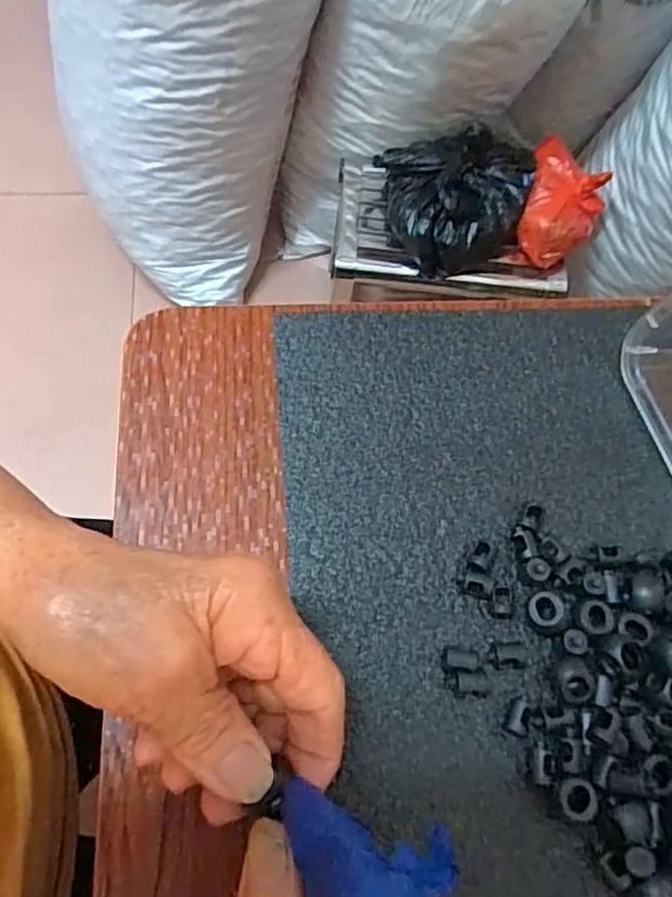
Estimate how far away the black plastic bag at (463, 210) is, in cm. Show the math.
Endpoints: (385, 221), (533, 176)
True size ≈ 18.4 cm
Size in the image = √((533 - 385)² + (221 - 176)²) = 155 px
Focal length ≈ 630 px
Depth = focal length · true size / size in the image = 630 · 18.4 / 155 = 74.8 cm
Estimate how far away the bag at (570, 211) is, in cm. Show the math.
Endpoints: (562, 141), (531, 266)
True size ≈ 15.7 cm
Size in the image = √((562 - 531)² + (266 - 141)²) = 129 px
Depth = focal length · true size / size in the image = 630 · 15.7 / 129 = 76.7 cm
